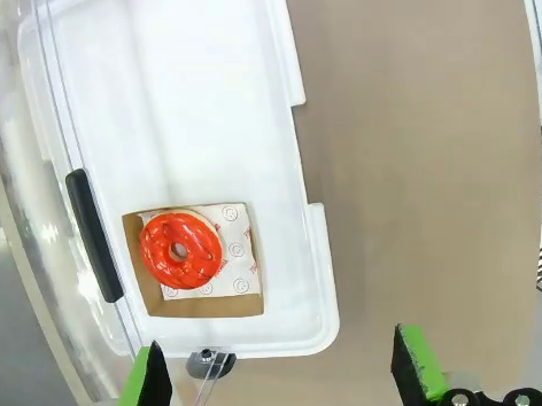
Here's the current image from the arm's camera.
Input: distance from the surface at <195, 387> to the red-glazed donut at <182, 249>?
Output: approximately 197 millimeters
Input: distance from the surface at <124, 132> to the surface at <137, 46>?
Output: approximately 89 millimeters
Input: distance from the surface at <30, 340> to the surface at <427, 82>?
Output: approximately 1771 millimeters
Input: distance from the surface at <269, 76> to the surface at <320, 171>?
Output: approximately 110 millimeters
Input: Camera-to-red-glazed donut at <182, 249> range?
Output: approximately 426 millimeters
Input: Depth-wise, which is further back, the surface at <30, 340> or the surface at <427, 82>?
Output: the surface at <30, 340>
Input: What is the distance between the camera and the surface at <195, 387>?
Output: approximately 489 millimeters
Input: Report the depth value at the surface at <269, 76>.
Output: approximately 390 millimeters
